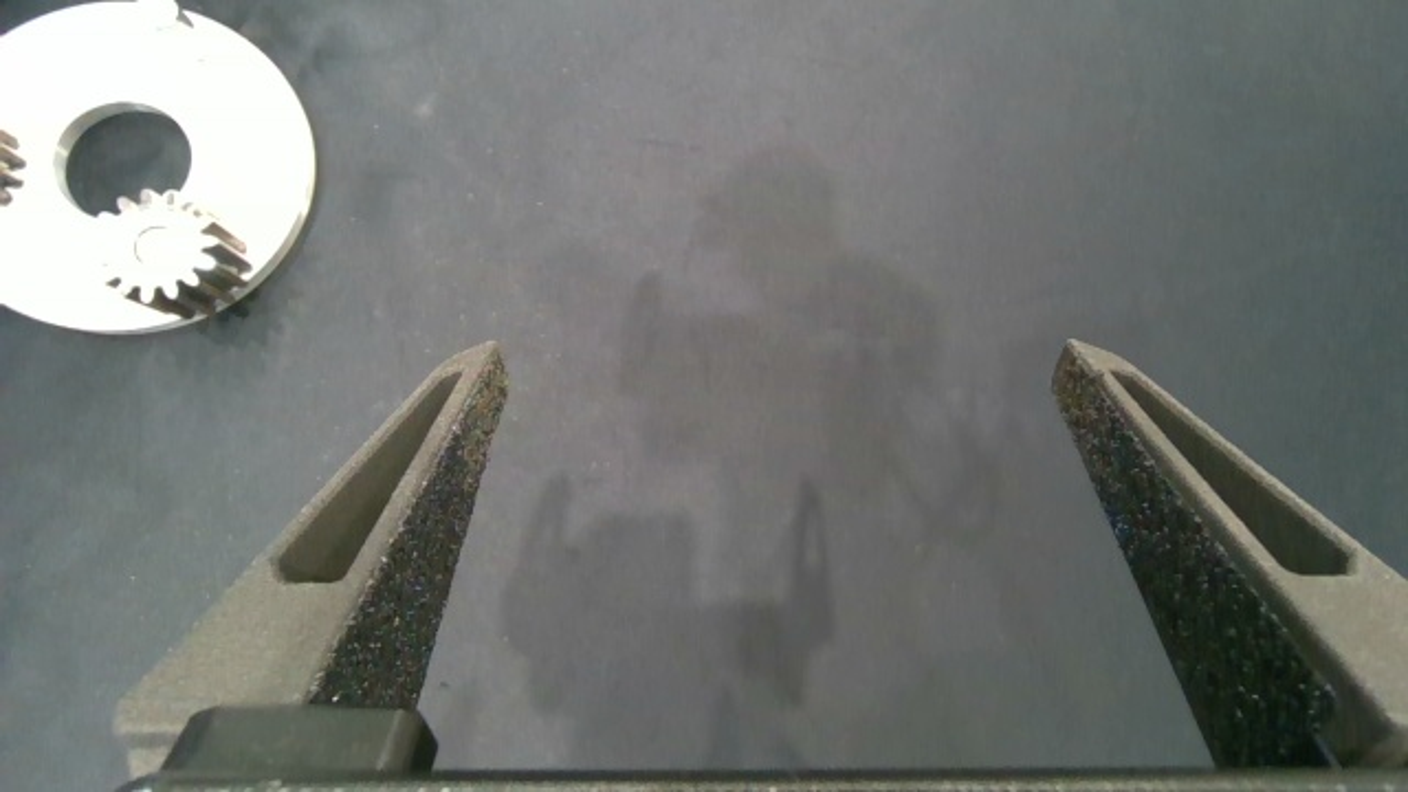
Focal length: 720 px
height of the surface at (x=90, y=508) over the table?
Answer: 0.0 cm
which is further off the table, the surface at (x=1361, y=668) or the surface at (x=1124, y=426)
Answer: the surface at (x=1361, y=668)
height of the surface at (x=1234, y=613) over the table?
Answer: 21.9 cm
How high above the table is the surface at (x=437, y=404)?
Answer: 18.5 cm
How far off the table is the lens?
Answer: 29.3 cm
